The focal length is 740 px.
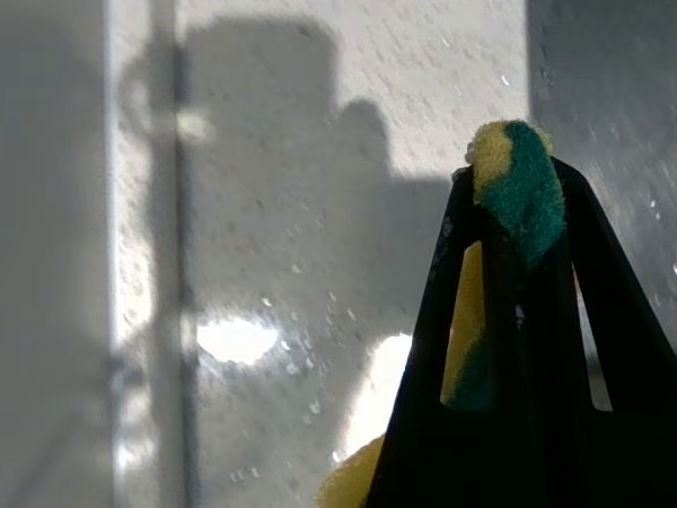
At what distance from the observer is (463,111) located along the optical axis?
1.101ft

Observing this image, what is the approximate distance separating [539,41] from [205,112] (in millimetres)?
322

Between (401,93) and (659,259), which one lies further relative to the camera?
(659,259)

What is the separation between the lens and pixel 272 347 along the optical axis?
0.335m

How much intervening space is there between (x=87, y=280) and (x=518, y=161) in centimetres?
19.4

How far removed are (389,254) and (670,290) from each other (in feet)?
1.053

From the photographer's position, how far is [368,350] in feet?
1.101

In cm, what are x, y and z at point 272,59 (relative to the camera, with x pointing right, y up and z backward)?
(-2.9, 8.8, -33.4)

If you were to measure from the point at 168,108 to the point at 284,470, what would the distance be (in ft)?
0.535

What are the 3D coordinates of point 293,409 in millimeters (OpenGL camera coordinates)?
(-18, -68, -335)

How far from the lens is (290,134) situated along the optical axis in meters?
0.335

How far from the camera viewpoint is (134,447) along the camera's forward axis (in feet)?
0.959

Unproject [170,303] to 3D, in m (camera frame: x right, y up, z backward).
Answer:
(-0.067, -0.019, -0.316)

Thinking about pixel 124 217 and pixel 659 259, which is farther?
pixel 659 259

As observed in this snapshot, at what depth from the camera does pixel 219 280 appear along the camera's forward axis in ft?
1.097

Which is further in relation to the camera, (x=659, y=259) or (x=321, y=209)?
(x=659, y=259)

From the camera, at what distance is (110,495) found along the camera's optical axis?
0.284 m

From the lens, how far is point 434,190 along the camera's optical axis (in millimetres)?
335

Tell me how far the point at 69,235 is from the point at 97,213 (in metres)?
0.018

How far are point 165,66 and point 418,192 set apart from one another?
0.120m

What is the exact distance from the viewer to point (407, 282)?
1.101ft
